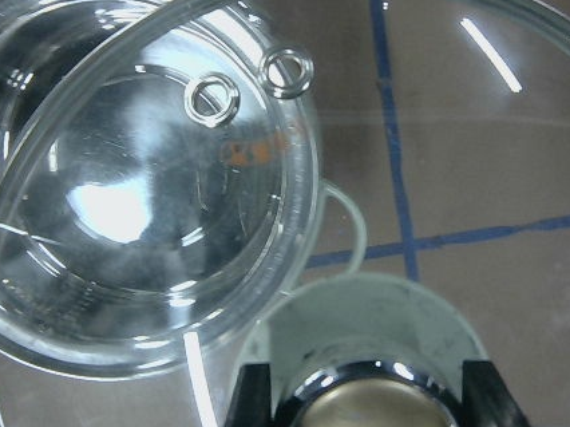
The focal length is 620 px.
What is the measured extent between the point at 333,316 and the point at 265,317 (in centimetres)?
1.9

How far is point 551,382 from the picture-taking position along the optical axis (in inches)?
19.73

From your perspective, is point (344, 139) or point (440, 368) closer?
point (440, 368)

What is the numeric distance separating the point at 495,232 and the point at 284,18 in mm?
234

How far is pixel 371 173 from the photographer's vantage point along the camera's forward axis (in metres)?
0.481

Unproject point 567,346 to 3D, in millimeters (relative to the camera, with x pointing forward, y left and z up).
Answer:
(496, -227, -107)

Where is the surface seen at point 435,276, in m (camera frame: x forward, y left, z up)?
(0.496, -0.120, -0.050)

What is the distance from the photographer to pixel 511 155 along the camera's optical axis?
1.536ft

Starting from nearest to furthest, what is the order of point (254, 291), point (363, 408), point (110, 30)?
point (363, 408)
point (254, 291)
point (110, 30)

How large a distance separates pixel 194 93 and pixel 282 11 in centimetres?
15.8

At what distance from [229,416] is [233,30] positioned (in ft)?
0.674

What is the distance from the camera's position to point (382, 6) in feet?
1.427

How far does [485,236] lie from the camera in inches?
19.23

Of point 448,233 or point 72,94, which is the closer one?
point 72,94

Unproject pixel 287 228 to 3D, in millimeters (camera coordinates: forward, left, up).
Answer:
(333, -1, -8)

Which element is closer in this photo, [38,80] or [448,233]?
[38,80]

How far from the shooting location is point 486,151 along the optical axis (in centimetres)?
46.9

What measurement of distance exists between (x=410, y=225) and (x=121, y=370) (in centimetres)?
24.4

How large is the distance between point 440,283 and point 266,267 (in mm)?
208

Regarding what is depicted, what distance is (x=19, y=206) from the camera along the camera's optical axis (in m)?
0.200

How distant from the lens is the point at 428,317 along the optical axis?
159mm

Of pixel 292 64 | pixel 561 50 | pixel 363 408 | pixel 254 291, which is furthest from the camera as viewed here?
pixel 254 291

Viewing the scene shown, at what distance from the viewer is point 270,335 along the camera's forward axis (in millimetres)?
161
